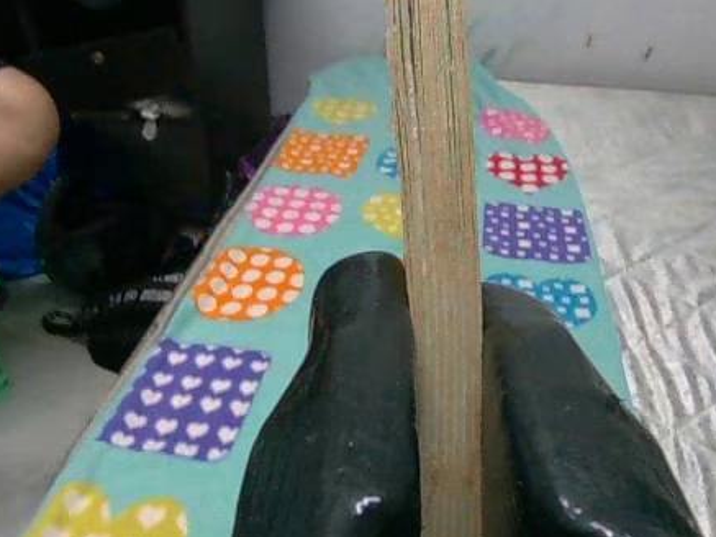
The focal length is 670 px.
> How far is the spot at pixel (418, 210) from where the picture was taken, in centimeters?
7.7 cm.
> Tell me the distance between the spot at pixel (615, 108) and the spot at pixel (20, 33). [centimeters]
102.1 cm.
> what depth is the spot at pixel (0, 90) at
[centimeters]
82.2 cm.
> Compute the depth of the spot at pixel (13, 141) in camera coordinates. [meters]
0.827 m.
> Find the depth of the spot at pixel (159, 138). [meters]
1.161 m.
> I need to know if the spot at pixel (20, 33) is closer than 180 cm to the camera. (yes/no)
Yes.
